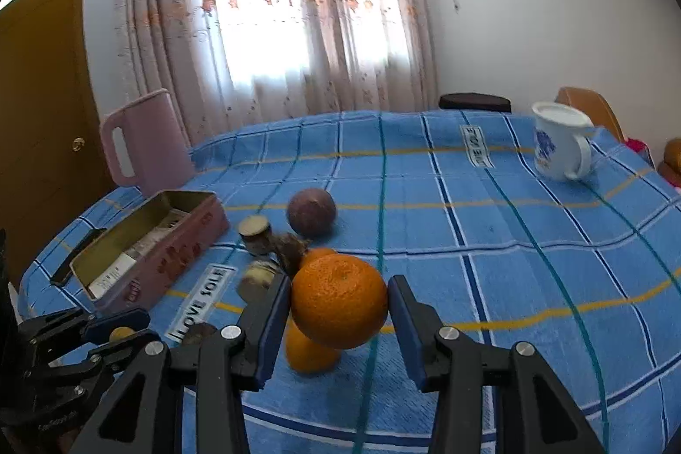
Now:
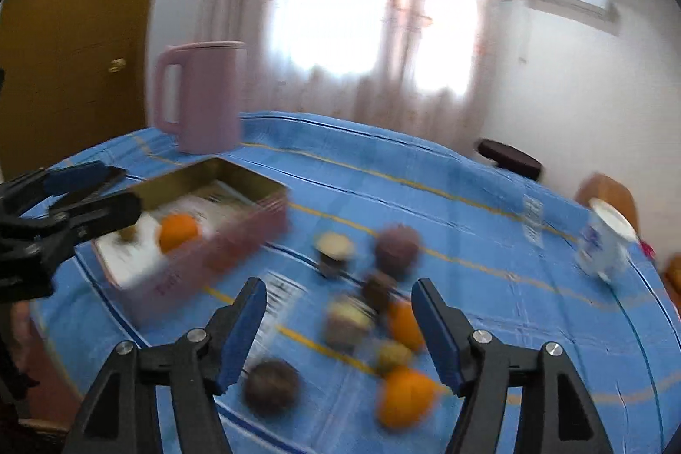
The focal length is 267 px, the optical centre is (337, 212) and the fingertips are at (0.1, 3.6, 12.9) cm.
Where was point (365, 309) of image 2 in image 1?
[269, 266]
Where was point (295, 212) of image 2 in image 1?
[235, 213]
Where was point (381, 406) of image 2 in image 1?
[289, 348]
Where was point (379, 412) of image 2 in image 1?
[289, 355]
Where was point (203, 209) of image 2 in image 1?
[161, 235]
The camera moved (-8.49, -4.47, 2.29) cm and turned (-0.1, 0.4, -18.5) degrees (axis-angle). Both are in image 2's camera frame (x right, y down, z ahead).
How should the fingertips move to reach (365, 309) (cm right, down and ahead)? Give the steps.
In image 1: (269, 266)
Lens distortion: small
With the camera's turn undone = (269, 266) rotated by (0.1, -0.4, 18.5) degrees = (253, 241)
Disparity in x = 253 - 365 = -112 px
Pixels from centre = 253 - 337 = -84 px
Depth = (focal length × move right - pixels from centre × move ahead) / disparity = (267 × (-8.49) - (-84) × 2.29) / (-112) = (-2266.83 - (-192.36)) / (-112) = -2074.47 / (-112) = 18.5 cm
Right of the camera ≈ 2.1 cm
Down from the camera ≈ 7.1 cm
Offset = (right, down, depth) - fingertips = (2.1, 7.1, 18.5) - (0.1, 3.6, 12.9) = (2.0, 3.5, 5.6) cm
Between the fingers? no
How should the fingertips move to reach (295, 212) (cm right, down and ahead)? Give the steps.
In image 1: (235, 213)
Lens distortion: too large to triangulate
Depth ≈ 32.5 cm
Right of the camera = (x - centre x) × depth / focal length = (295 - 337) × 32.5 / 267 = -5.1 cm
Down from the camera = (y - centre y) × depth / focal length = (212 - 212) × 32.5 / 267 = 0.0 cm
Offset = (right, down, depth) - fingertips = (-5.1, 0.0, 32.5) - (0.1, 3.6, 12.9) = (-5.2, -3.6, 19.6) cm
Between the fingers? no
